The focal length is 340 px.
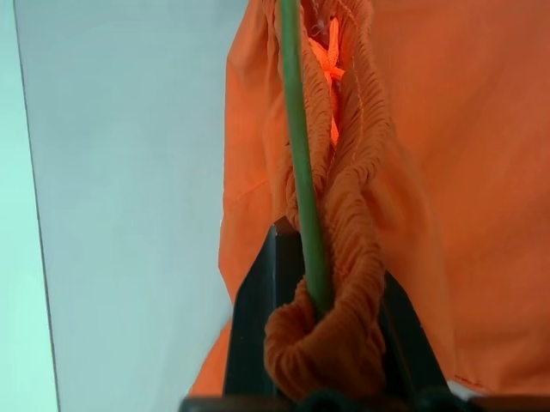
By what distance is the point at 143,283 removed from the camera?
0.724 ft

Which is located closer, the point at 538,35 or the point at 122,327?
the point at 538,35

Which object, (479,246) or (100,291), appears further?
(100,291)

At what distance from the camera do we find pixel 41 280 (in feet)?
0.80

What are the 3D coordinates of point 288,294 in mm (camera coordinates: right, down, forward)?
(3, 16, 63)

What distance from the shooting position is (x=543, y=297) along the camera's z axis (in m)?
0.13

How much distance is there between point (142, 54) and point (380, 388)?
0.30 meters

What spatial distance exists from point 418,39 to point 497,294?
12.5cm

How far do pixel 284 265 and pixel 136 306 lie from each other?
0.18 m

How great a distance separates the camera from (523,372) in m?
0.13

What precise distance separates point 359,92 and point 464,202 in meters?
0.09

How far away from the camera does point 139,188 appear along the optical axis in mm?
243

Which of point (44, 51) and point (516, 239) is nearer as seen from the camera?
point (516, 239)

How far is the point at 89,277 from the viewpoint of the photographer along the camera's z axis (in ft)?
0.76

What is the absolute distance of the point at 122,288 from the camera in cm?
22.3

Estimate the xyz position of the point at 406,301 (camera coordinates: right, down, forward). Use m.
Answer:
(0.026, 0.019, 0.067)

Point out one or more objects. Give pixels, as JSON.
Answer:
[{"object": "hanger wire", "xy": [300, 197]}]

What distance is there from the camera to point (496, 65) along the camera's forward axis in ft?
0.56
